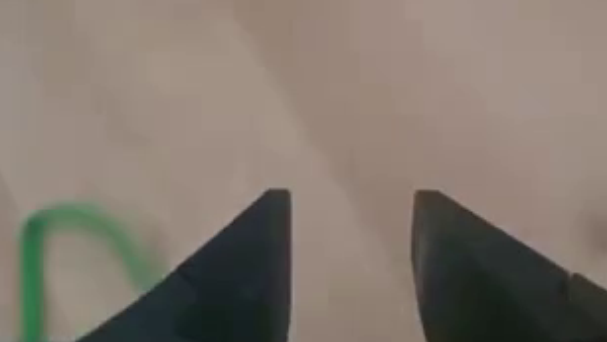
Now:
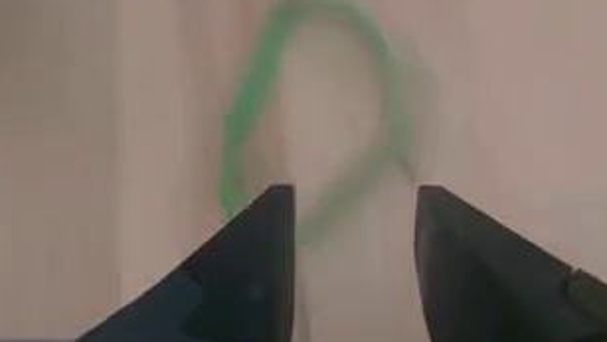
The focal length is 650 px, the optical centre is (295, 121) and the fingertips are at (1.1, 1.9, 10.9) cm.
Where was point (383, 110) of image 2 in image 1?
[134, 281]
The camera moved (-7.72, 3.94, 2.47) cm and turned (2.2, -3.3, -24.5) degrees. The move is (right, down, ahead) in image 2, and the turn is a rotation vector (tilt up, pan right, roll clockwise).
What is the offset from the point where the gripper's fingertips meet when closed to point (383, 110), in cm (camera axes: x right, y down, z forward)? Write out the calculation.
Match in image 1: (134, 281)
Lens distortion: small
Corrected for the turn = (134, 281) rotated by (-2.2, 3.3, 24.5) degrees = (115, 231)
Parallax in x = 115 - 383 = -268 px
Pixels from centre = 115 - 295 = -180 px
Depth = (focal length * move right - pixels from centre * move ahead) / parallax = (650 * (-7.72) - (-180) * 2.47) / (-268) = (-5018 - (-444.6)) / (-268) = -4573.4 / (-268) = 17.1 cm
Right of the camera = (x - centre x) * depth / focal length = (383 - 295) * 17.1 / 650 = 2.3 cm
Down from the camera = (y - centre y) * depth / focal length = (110 - 121) * 17.1 / 650 = -0.3 cm
Offset = (right, down, depth) - fingertips = (2.3, -0.3, 17.1) - (1.1, 1.9, 10.9) = (1.2, -2.2, 6.2) cm
Between the fingers? no
